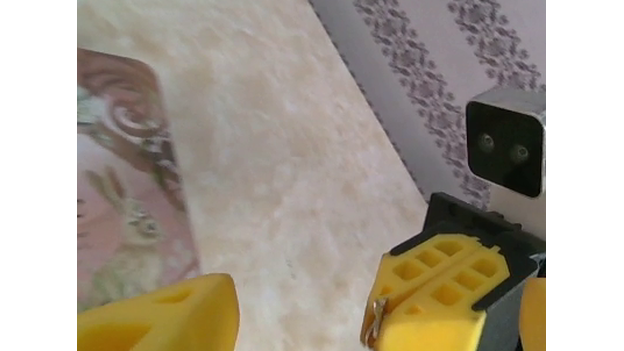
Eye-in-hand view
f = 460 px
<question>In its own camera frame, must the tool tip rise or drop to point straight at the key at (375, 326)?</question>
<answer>Down.</answer>
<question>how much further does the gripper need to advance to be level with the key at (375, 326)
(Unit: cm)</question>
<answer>About 4.7 centimeters.</answer>
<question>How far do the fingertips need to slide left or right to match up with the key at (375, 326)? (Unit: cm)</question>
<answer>Left by 0.1 centimeters.</answer>
